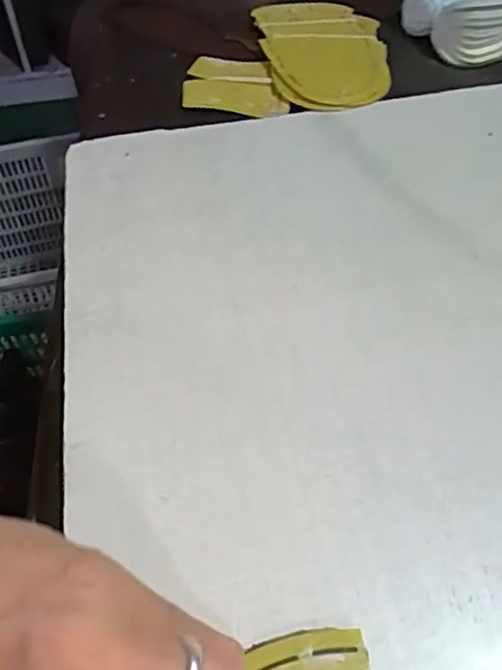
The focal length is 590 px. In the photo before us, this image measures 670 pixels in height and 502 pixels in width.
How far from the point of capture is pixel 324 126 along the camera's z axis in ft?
1.475

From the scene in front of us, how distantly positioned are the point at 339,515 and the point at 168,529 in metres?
0.072

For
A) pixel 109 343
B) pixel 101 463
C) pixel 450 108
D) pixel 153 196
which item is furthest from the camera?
pixel 450 108

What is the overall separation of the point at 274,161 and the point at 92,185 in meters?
0.128

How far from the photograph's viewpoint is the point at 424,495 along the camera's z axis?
9.91 inches

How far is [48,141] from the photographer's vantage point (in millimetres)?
1261

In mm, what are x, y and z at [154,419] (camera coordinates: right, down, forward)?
(-46, 41, 282)

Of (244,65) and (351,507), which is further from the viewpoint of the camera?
(244,65)

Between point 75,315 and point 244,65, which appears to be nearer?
point 75,315

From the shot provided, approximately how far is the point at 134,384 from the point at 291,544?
0.111 m

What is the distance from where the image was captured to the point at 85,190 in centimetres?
39.0

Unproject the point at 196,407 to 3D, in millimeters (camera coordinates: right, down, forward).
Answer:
(-27, 35, 286)

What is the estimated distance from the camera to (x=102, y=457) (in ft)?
0.869

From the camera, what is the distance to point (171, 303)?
334mm

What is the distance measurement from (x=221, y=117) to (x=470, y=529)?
0.341 meters

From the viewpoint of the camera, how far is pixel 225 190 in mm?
401

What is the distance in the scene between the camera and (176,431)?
27.7 cm

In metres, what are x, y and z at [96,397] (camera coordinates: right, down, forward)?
(-0.076, 0.031, 0.287)

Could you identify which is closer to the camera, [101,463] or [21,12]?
[101,463]

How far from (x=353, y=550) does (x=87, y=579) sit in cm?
11.7

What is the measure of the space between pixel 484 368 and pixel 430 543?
100mm

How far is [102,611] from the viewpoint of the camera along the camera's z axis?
0.513 ft

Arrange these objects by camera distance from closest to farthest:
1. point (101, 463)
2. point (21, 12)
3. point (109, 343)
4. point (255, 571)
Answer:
point (255, 571)
point (101, 463)
point (109, 343)
point (21, 12)
